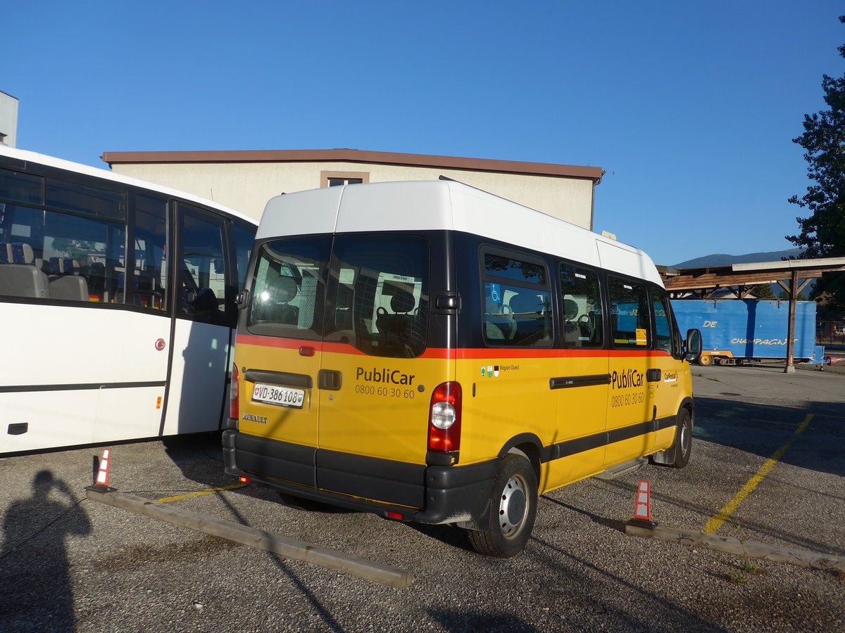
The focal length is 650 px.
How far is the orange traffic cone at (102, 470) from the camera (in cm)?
579.7
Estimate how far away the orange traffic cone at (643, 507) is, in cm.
538.3
